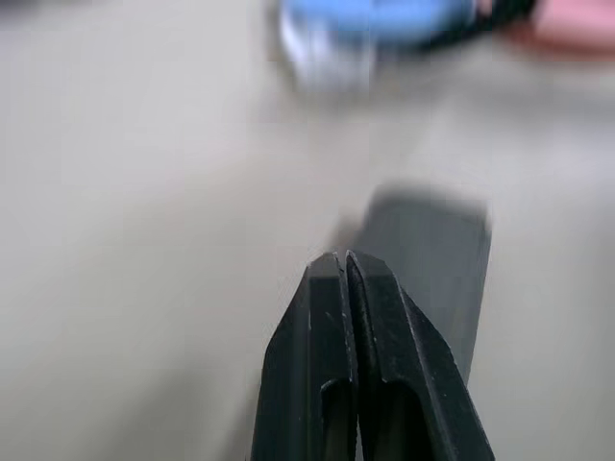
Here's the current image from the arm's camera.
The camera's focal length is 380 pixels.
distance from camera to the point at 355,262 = 8.1 centimeters.
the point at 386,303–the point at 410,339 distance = 0.8 centimeters.
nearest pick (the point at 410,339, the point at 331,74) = The point at 410,339.
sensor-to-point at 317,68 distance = 27.2 centimeters.
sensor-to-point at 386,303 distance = 6.9 centimeters.
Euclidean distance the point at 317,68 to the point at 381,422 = 25.8 centimeters.
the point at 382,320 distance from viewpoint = 6.6 centimeters.
